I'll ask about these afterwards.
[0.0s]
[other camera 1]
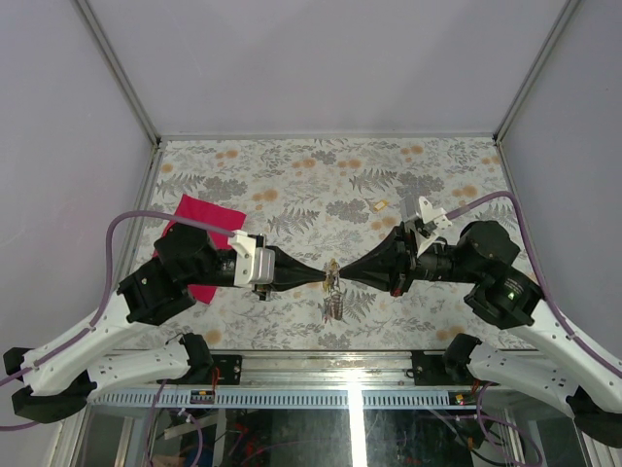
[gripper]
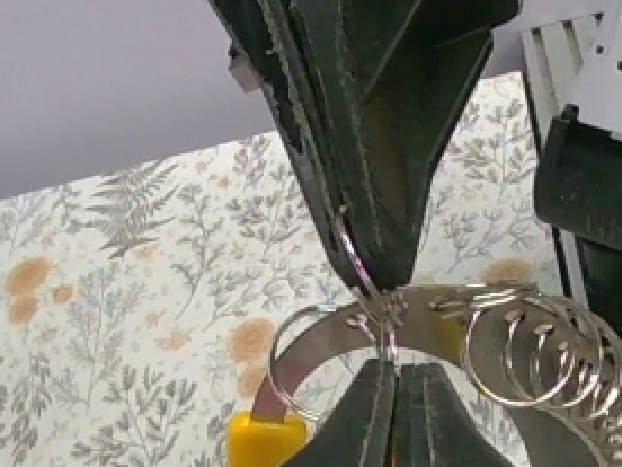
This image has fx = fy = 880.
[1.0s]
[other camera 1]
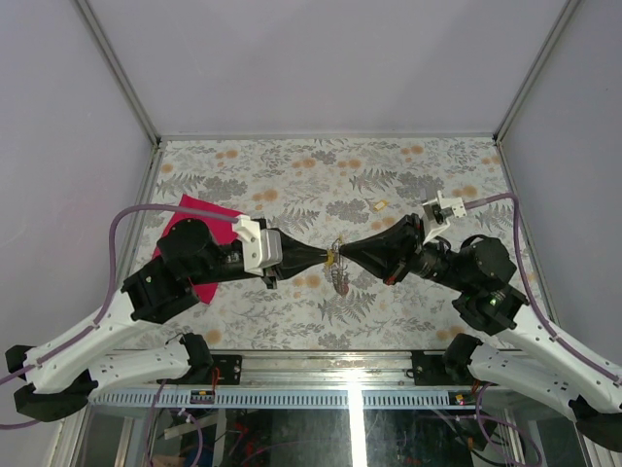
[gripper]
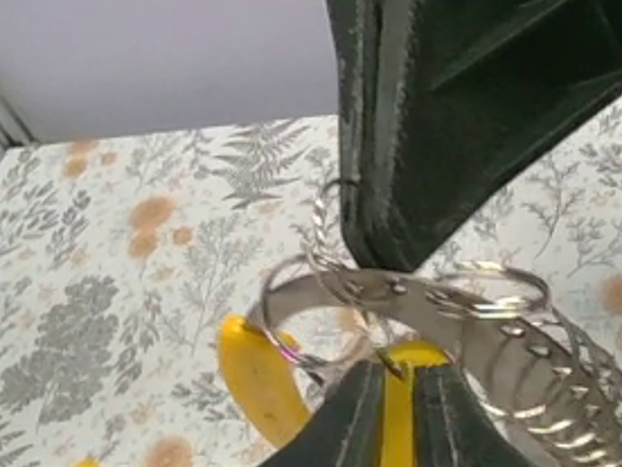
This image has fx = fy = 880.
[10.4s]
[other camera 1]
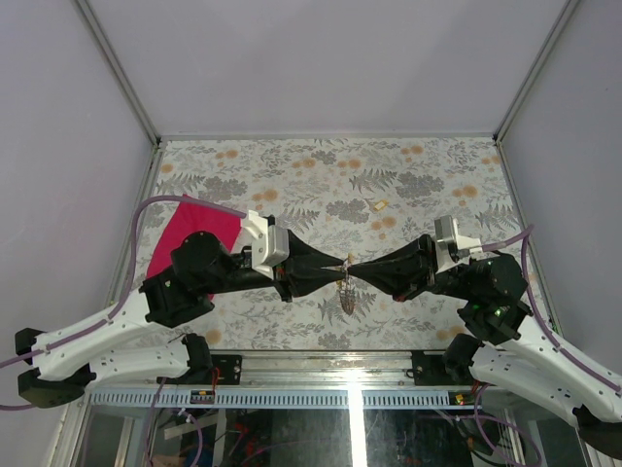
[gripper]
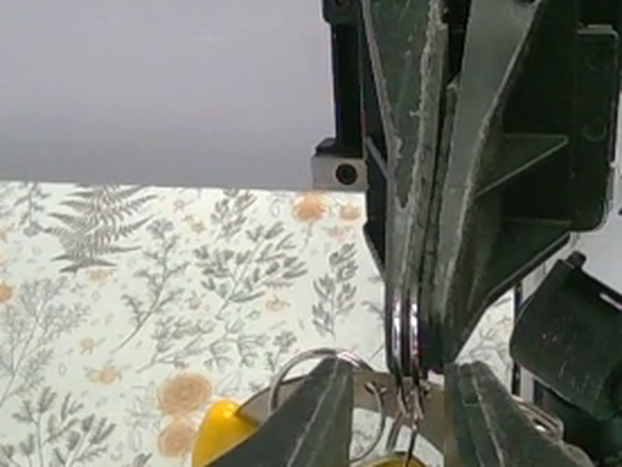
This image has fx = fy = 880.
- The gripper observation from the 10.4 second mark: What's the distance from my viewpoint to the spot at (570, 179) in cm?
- 20.7 cm
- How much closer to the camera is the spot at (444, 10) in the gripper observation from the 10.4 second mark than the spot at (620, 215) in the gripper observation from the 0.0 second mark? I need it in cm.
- 30.4 cm
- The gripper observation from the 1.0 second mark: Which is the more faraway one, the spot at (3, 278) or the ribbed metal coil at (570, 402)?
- the spot at (3, 278)
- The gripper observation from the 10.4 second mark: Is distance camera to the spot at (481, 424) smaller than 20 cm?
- yes
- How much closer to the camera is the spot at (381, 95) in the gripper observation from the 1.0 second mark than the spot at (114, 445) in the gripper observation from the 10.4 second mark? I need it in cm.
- 47.6 cm
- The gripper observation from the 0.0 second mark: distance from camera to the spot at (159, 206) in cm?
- 84.1 cm
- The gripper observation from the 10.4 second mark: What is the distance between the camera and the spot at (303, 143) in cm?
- 86.4 cm
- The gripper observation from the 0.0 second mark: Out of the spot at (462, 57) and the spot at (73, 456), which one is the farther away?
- the spot at (73, 456)
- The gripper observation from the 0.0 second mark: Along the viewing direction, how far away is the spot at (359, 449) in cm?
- 10.0 cm
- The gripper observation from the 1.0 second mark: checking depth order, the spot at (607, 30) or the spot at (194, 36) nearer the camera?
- the spot at (607, 30)
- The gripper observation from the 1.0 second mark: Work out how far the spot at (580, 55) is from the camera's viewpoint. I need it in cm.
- 19.0 cm
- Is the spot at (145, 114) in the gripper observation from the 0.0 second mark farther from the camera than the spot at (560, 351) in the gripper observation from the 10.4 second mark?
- yes
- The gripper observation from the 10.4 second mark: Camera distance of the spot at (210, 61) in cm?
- 82.3 cm
